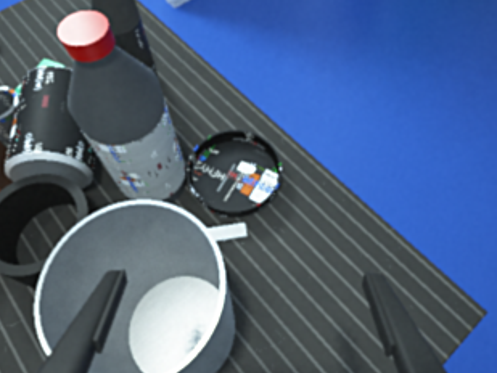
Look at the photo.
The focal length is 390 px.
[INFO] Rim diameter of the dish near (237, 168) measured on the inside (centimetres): 9.0
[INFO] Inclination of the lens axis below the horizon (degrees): 62
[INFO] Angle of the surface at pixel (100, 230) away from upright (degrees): 0
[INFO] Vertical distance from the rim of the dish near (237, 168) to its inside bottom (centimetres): 1.6
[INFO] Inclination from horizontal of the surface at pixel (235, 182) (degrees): 0
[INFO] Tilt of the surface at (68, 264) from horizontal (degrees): 90
